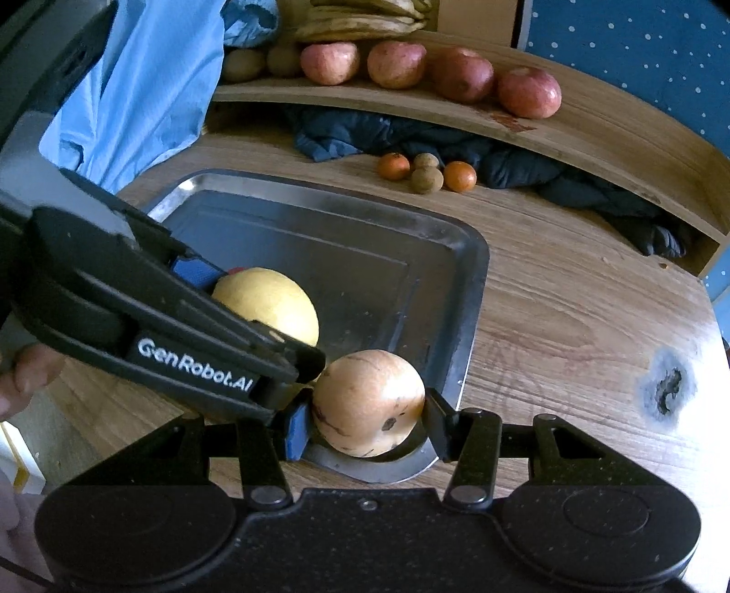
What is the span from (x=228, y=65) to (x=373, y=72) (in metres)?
0.199

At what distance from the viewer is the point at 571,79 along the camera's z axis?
0.263 m

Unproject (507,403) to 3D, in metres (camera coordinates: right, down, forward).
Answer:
(0.082, 0.052, 0.184)

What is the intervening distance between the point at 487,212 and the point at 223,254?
23.3 centimetres

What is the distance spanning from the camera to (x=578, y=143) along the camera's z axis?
26.7 cm

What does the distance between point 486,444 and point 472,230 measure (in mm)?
208

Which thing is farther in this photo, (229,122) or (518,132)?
(229,122)

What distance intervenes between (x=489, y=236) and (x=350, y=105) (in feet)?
0.636

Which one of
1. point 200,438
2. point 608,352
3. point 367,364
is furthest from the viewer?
point 608,352

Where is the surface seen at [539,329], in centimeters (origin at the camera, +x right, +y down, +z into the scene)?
(11.8, 1.0, 21.6)

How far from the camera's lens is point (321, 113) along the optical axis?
32.2cm

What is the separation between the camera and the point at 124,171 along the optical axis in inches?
12.04

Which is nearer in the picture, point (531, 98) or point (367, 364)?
point (367, 364)

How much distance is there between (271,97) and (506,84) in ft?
0.837

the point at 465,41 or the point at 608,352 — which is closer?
the point at 608,352

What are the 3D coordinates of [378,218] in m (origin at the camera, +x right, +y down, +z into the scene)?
(0.008, -0.078, 0.269)

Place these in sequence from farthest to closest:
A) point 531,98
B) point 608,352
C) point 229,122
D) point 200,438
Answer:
point 229,122, point 531,98, point 608,352, point 200,438

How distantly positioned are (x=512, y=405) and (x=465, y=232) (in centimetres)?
13.4

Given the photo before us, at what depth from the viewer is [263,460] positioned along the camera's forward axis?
0.068 meters

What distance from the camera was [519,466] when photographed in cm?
16.1

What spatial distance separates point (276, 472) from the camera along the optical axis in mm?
63

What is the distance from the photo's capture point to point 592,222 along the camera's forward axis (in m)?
0.294

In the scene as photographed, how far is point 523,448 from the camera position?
0.084 meters
